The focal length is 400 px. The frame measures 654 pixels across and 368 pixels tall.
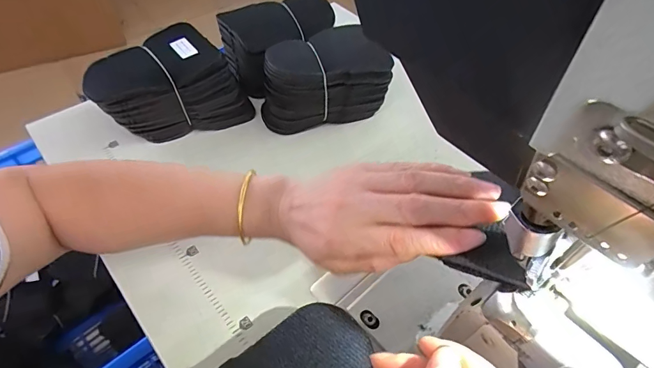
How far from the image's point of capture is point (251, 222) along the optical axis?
309mm

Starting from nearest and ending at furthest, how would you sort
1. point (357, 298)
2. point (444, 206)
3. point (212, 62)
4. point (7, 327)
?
1. point (444, 206)
2. point (357, 298)
3. point (212, 62)
4. point (7, 327)

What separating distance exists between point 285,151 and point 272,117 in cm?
6.8

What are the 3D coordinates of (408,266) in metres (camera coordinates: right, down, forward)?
(0.077, 0.078, 0.383)

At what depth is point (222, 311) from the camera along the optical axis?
38.6cm

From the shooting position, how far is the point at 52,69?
5.957 ft

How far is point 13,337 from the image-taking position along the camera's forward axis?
76.9cm

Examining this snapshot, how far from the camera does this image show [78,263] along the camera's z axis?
817mm

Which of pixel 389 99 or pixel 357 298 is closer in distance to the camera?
pixel 357 298

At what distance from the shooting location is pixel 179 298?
39.5 cm

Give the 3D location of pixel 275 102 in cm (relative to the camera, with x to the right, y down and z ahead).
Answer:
(-6.3, -10.0, 49.5)

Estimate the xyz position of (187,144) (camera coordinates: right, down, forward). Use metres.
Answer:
(-0.183, -0.052, 0.530)

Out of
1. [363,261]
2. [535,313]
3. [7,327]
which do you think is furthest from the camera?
[7,327]

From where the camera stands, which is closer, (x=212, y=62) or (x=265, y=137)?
(x=212, y=62)

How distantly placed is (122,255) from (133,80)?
0.184 metres

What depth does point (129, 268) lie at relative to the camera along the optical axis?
1.339 feet

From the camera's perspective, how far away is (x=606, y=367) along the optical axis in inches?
7.25

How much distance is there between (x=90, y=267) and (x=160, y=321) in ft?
1.837

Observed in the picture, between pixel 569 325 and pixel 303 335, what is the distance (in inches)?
7.40

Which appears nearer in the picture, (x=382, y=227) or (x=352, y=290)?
(x=382, y=227)

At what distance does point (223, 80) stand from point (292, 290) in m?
0.262

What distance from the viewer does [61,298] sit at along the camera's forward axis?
2.609ft

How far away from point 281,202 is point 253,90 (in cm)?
29.7
